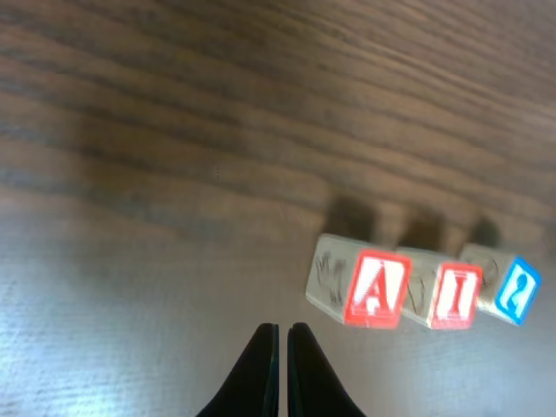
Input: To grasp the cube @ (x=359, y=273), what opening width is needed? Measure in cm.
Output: My estimate is 4 cm.
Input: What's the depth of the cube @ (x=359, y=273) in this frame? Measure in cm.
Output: The camera is 15 cm from the cube @ (x=359, y=273).
